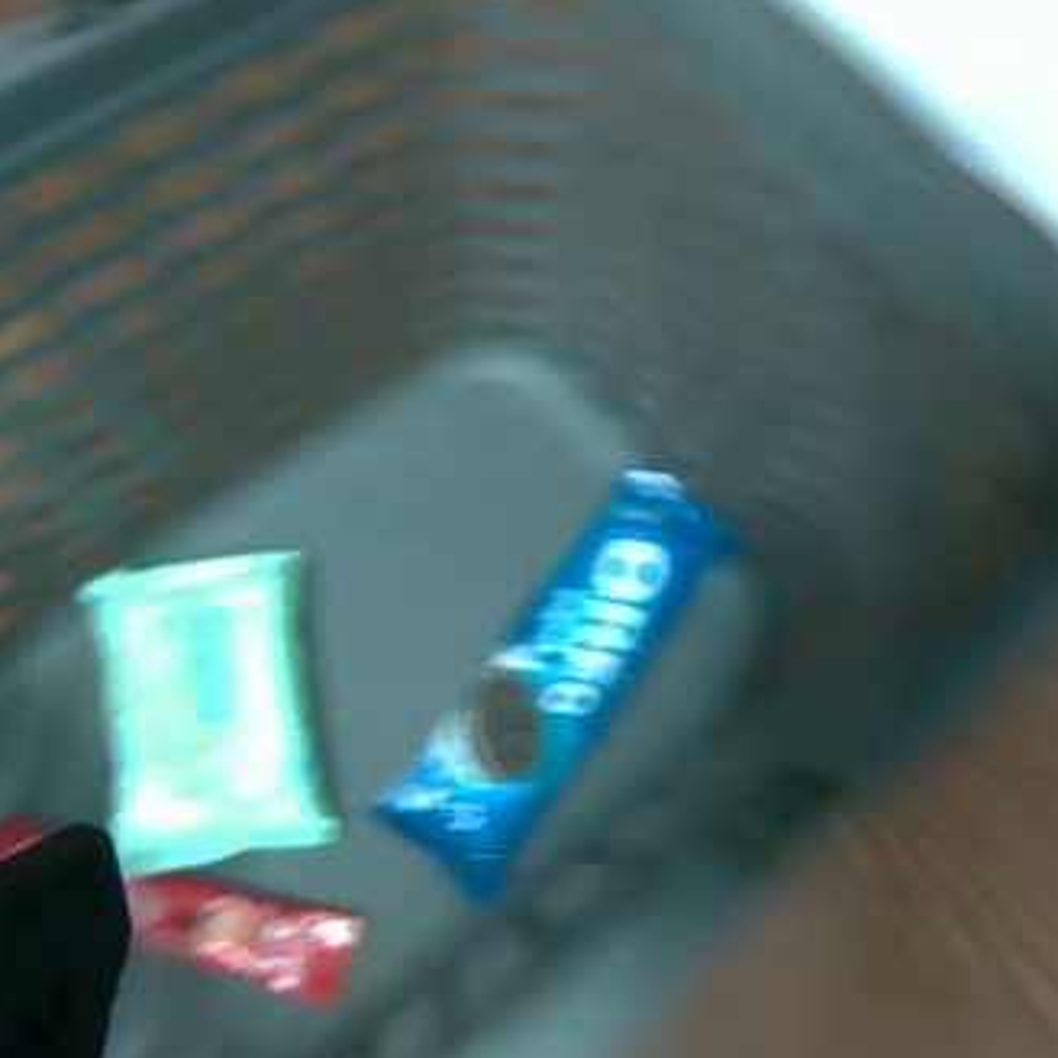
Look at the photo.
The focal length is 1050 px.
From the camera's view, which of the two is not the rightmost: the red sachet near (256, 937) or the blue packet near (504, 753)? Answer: The red sachet.
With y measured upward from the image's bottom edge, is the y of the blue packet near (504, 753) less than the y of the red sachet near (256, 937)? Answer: No.
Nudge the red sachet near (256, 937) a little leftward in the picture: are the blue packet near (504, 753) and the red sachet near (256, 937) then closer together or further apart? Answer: Further apart.
